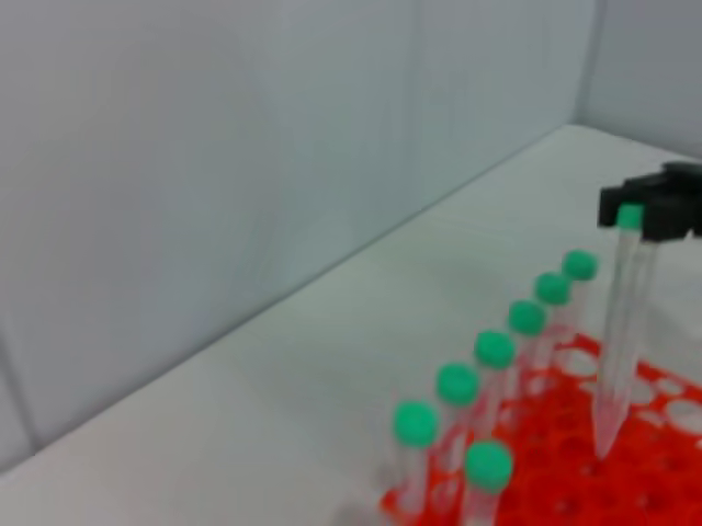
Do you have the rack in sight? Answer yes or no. Yes
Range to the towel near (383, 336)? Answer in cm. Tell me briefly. No towel in view, so I can't say.
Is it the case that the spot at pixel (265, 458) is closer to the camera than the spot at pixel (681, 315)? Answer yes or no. Yes
